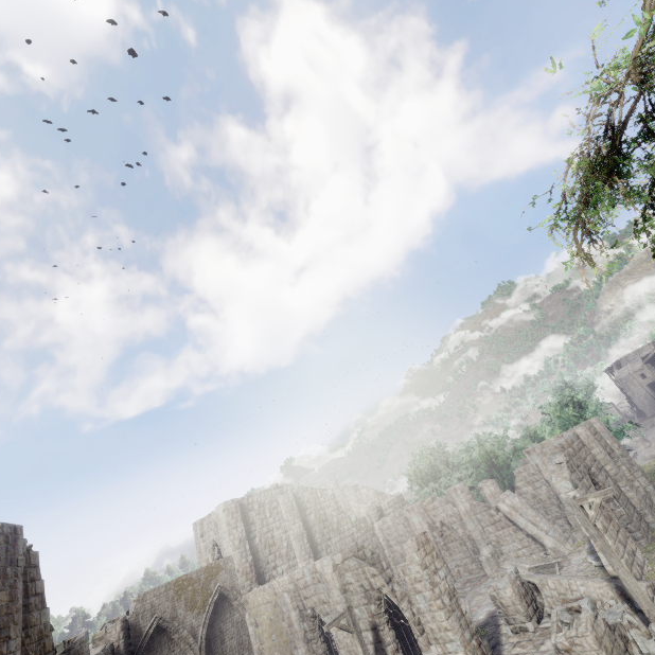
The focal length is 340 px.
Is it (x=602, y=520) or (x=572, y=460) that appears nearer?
(x=602, y=520)

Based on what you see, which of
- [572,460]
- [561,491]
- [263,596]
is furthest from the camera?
[263,596]

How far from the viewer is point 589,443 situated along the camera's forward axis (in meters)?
21.5

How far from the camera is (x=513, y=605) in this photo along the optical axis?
15753mm

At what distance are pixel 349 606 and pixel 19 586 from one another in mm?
12168

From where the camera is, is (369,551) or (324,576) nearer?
(324,576)

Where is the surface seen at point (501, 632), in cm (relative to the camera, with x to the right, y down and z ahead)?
(839, 1474, 1642)

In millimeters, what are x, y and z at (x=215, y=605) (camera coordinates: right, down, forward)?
(-7143, 17740, 21393)

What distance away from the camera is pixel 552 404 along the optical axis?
3292 centimetres

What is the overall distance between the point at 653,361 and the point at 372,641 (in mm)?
77910

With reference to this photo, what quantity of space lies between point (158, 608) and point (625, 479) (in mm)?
28681

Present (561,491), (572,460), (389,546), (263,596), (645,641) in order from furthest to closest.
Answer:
(389,546) → (263,596) → (572,460) → (561,491) → (645,641)

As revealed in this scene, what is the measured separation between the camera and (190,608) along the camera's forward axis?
20194 mm

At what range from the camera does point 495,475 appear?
3306 cm

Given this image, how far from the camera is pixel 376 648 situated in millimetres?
15335

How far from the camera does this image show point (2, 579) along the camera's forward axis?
10.6 meters

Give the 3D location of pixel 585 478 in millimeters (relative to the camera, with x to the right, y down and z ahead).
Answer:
(13575, 7993, 18026)

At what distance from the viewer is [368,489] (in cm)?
3973

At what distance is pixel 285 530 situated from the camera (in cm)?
2726

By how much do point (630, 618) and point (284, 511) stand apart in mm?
21840

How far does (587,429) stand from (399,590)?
16.5 m

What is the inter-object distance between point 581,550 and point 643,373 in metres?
64.0
